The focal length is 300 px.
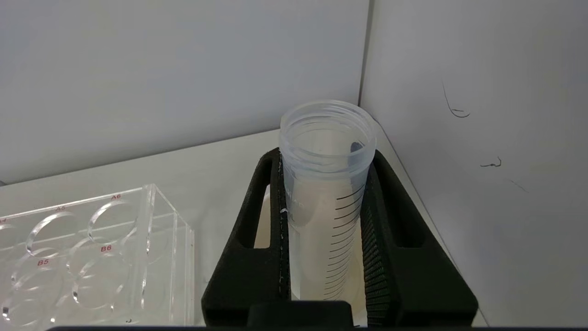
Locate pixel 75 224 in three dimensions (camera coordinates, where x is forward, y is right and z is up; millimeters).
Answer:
(207, -154, -38)

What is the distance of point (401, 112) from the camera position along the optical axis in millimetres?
253

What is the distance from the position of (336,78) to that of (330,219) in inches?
8.78

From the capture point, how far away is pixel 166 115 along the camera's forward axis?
29.5 centimetres

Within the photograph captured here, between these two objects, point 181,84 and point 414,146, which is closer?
point 414,146

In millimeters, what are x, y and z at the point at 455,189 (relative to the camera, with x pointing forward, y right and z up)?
(202, 108, -14)

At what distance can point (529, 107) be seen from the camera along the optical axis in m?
0.130

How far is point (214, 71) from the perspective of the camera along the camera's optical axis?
0.270m

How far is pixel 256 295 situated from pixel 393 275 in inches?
1.31

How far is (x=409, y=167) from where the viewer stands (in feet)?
0.866

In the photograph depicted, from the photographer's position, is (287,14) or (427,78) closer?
(427,78)

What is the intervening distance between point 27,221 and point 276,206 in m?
0.204

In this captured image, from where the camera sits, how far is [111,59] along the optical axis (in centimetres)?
24.1

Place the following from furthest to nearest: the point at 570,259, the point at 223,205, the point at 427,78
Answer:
1. the point at 223,205
2. the point at 427,78
3. the point at 570,259

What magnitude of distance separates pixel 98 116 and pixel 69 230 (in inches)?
4.68

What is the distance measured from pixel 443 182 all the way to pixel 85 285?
0.889 feet

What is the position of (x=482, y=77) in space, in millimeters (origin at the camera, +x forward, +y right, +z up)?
(153, 96, 48)

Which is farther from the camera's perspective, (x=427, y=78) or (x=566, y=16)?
(x=427, y=78)

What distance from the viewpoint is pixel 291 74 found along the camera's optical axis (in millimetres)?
290

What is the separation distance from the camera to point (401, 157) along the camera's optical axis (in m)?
0.274

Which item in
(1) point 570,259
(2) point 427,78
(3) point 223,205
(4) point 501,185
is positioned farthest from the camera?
(3) point 223,205

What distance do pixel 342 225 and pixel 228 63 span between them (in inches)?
8.07

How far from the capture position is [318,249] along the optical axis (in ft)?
0.410
